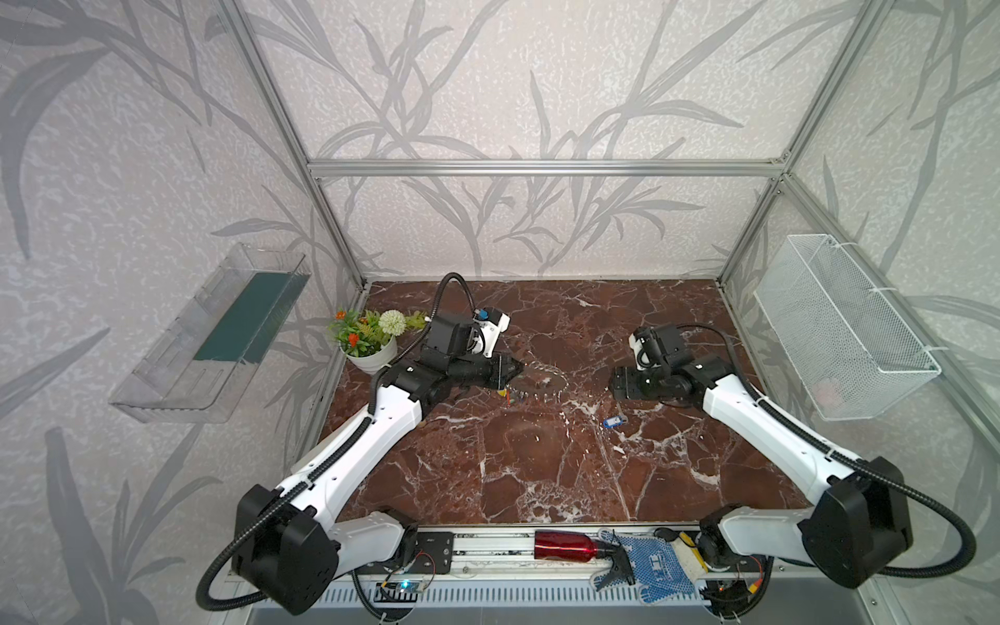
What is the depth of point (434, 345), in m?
0.601
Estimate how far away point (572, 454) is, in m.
0.882
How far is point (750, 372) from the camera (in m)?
1.030
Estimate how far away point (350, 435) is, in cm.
46.5
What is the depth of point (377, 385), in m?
0.543
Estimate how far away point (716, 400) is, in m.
0.552
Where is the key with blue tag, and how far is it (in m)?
(616, 421), 0.926 m
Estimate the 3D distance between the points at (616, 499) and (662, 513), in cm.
9.6
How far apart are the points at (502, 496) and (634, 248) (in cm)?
81.3
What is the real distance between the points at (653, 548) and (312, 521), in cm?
63.9
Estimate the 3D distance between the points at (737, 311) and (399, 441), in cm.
106.4
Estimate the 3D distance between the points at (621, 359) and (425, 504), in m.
0.602
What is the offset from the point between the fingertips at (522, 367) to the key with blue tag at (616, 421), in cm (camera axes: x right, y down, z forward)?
22.6, 15.2, 15.7
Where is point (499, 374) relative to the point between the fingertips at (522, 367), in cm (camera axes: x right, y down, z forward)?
-3.9, -0.3, -10.2
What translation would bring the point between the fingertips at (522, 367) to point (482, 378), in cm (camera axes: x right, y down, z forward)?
-7.0, 0.7, -9.5
